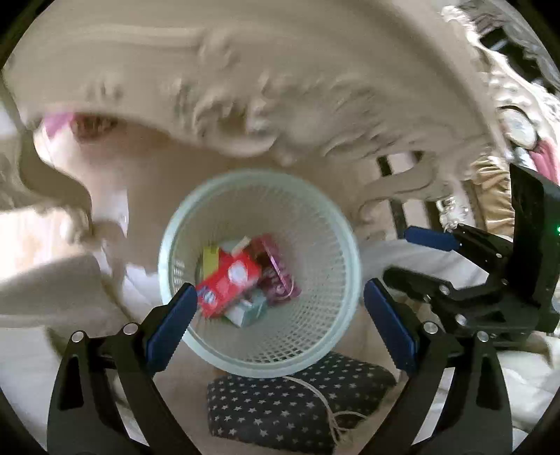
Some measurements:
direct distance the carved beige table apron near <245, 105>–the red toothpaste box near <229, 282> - 23.7 centimetres
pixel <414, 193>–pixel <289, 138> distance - 36.5 centimetres
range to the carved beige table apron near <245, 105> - 14.4 centimetres
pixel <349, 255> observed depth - 28.9 centimetres
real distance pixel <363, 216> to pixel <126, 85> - 58.4 centimetres
